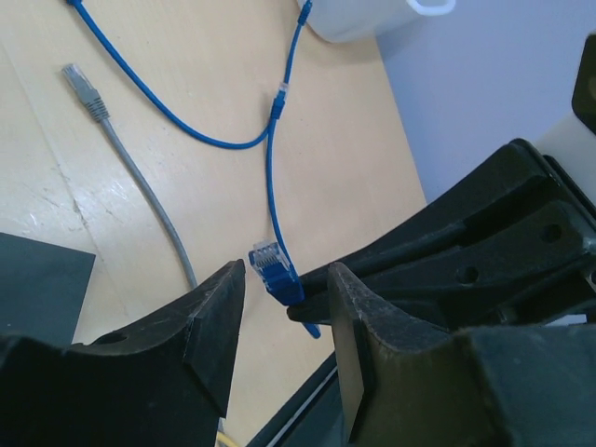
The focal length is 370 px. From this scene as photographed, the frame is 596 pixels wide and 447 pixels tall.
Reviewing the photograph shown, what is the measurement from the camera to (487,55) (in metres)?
0.612

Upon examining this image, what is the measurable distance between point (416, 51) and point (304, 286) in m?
0.654

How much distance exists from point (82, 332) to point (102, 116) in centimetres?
16.7

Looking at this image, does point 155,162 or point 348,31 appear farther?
point 348,31

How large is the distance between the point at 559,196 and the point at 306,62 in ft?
1.436

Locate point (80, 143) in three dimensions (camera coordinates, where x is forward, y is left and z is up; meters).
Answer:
(0.278, 0.170, 0.065)

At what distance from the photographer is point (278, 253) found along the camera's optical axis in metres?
0.148

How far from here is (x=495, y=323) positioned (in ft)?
0.540

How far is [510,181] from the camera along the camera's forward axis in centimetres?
14.8

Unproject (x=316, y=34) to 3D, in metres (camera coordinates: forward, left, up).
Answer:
(0.535, -0.023, 0.286)

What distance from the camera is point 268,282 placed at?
0.505ft

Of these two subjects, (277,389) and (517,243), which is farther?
(277,389)

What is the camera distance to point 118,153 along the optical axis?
29.7 centimetres

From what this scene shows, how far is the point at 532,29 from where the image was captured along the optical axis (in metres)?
0.566

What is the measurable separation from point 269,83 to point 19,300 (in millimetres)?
344

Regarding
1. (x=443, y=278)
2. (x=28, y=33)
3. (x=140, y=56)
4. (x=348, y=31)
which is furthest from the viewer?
(x=348, y=31)

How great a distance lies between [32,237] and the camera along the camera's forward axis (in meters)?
0.247
